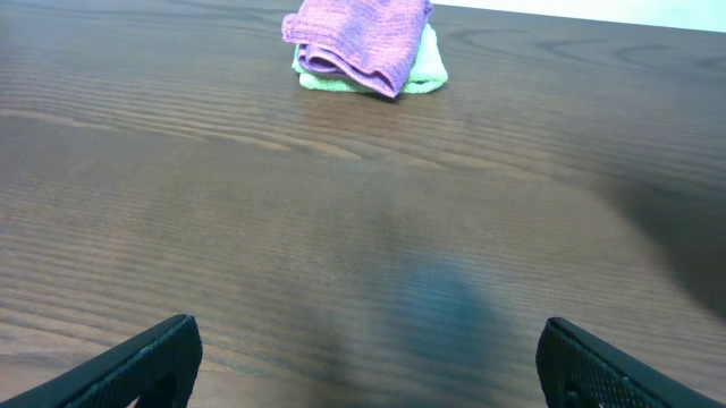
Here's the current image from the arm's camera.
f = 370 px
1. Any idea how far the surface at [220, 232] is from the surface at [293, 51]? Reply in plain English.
Between the surface at [220, 232] and the surface at [293, 51], the distance is 25.9 cm.
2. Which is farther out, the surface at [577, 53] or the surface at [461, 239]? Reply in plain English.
Measured from the camera, the farther of the surface at [577, 53] and the surface at [461, 239] is the surface at [577, 53].
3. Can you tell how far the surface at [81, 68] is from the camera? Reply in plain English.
Looking through the camera, the surface at [81, 68] is about 38.3 cm away.
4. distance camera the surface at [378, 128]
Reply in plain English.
Measured from the camera, the surface at [378, 128] is 33.9 cm away.
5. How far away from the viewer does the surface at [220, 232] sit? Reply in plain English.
The photo places the surface at [220, 232] at a depth of 25.7 cm.
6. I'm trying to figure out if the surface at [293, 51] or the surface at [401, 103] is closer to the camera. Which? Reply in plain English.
Between the surface at [293, 51] and the surface at [401, 103], the one that comes first in depth is the surface at [401, 103].
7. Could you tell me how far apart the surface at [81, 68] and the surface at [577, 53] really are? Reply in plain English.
The 3D distance between the surface at [81, 68] and the surface at [577, 53] comes to 56.9 cm.
